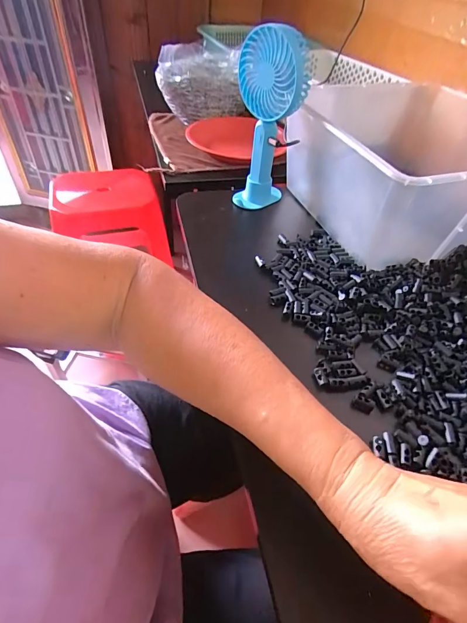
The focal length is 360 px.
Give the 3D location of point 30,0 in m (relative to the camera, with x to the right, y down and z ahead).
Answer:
(-0.561, -0.860, 0.986)

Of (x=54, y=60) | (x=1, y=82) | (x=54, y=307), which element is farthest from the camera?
(x=1, y=82)

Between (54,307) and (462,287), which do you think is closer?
(54,307)

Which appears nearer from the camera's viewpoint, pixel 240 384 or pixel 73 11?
pixel 240 384

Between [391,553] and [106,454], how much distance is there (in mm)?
207

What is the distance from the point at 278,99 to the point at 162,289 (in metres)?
0.344

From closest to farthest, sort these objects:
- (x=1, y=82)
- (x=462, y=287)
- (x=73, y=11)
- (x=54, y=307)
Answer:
1. (x=54, y=307)
2. (x=462, y=287)
3. (x=73, y=11)
4. (x=1, y=82)

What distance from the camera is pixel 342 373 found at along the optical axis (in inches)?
13.69

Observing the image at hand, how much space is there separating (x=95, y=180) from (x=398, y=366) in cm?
112.8

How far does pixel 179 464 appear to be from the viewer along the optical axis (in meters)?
0.527

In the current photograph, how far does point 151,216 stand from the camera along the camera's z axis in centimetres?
107.2

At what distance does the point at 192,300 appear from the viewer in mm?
280

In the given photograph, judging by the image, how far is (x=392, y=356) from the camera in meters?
0.366

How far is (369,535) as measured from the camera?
0.185 m

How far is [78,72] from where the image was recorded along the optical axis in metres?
1.117

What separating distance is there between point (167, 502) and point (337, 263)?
0.360m

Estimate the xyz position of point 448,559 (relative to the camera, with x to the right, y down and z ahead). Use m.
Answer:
(0.096, 0.111, 0.160)

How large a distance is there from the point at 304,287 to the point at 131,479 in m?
0.275

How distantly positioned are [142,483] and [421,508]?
0.866 ft

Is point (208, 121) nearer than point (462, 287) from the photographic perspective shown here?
No

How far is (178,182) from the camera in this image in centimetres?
60.2

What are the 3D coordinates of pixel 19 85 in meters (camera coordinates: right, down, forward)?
(-0.741, -0.781, 1.235)

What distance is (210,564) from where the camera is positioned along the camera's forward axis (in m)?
0.448
